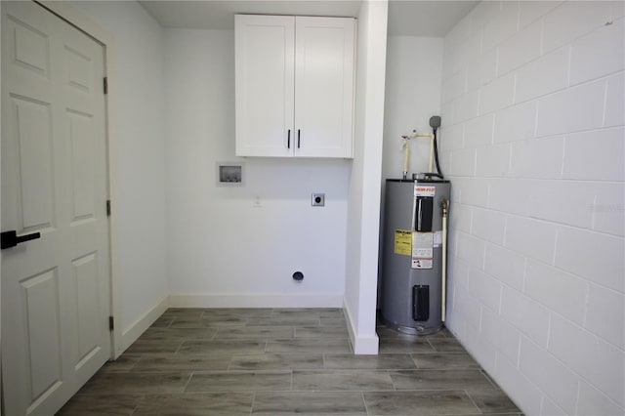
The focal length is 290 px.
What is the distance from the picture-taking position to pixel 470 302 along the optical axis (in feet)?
7.14

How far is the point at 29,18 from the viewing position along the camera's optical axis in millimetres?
1358

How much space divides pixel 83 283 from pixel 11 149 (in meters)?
0.85

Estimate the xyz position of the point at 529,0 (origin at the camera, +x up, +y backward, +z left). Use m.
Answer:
(1.17, -1.63, -1.23)

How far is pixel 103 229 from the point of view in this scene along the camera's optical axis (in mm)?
1901

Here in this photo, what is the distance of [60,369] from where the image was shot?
5.21 feet

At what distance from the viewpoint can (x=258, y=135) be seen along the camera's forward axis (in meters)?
2.43

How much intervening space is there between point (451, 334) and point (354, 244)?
1111mm

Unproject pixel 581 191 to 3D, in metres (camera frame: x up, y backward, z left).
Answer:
(0.07, -1.31, -1.23)

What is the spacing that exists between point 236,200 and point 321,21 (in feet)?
5.61

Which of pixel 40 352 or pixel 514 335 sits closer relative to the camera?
pixel 40 352

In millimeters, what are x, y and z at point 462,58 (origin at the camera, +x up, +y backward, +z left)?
(1213, -2330, -1213)

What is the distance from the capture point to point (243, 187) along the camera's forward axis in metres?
2.76

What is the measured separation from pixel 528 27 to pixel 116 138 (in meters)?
2.66

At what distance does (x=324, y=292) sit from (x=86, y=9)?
2.75m

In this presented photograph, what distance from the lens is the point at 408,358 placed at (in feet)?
6.85

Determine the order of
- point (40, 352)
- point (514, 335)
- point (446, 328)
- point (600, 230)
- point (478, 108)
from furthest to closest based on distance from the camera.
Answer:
1. point (446, 328)
2. point (478, 108)
3. point (514, 335)
4. point (40, 352)
5. point (600, 230)

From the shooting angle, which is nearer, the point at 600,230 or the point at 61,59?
the point at 600,230

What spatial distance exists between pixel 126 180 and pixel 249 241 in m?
1.16

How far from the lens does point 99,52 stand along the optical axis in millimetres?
1822

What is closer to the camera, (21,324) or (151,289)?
(21,324)

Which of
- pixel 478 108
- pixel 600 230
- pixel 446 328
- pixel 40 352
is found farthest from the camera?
pixel 446 328

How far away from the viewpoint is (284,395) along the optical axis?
172 cm
